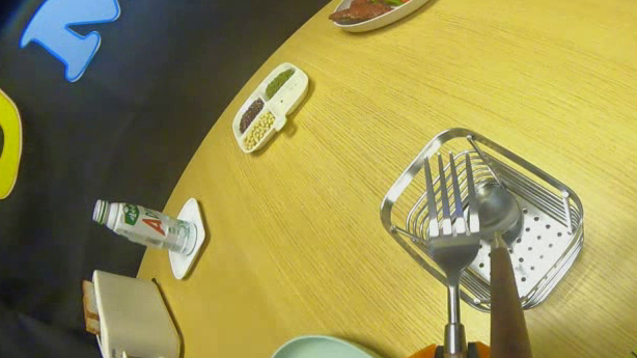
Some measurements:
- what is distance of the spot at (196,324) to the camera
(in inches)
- Approximately 18.6 inches.
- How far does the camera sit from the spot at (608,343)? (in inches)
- The spot at (608,343) sits about 4.7 inches away.
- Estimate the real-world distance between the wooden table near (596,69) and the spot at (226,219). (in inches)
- Around 20.1 inches, point to point.
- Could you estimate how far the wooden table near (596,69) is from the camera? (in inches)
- The camera is 8.3 inches from the wooden table near (596,69).
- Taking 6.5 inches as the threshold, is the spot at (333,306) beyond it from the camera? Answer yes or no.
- Yes
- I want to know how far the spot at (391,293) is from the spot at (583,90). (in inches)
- Estimated: 10.0 inches.
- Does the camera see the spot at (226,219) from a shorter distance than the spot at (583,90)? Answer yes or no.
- No
